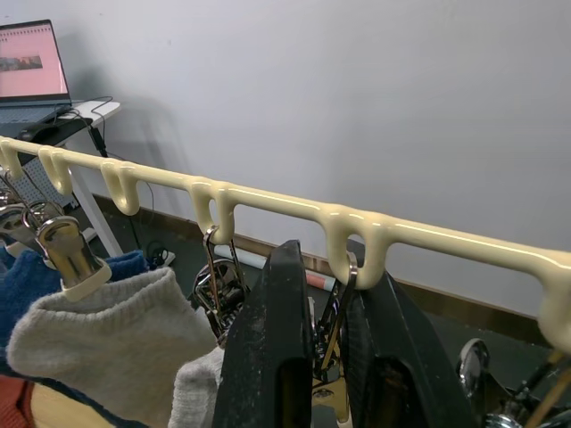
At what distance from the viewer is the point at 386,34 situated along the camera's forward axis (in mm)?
712

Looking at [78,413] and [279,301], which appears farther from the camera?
[78,413]

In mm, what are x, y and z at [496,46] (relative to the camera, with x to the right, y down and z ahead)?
(394, -313, 650)

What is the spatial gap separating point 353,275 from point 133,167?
74 mm

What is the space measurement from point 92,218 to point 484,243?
1.209 metres

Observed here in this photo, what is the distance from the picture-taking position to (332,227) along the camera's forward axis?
7.8 cm

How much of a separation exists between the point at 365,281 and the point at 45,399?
1.335 ft

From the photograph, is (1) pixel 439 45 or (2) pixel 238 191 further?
(1) pixel 439 45

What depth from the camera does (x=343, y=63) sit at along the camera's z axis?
2.559ft

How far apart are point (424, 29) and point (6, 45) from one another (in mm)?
1190

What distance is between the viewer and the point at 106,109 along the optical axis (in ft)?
3.323

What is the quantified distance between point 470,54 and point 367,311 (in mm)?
769

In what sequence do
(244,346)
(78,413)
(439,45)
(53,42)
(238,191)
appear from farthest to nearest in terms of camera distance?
(53,42), (439,45), (78,413), (238,191), (244,346)

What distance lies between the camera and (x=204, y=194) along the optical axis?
9.9 cm

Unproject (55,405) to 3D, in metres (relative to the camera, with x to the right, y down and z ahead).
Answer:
(-0.226, 0.188, 0.336)

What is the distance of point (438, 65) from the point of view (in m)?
0.708

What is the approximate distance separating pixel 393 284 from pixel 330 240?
1.6cm

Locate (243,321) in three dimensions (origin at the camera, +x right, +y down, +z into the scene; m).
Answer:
(-0.009, 0.021, 0.068)

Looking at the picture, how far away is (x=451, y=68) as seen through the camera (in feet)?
2.301

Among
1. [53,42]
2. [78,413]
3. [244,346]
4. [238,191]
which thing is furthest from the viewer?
[53,42]

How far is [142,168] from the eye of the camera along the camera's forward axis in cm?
10.5

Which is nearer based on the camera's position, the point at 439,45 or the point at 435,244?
the point at 435,244

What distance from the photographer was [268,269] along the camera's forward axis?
0.079 m
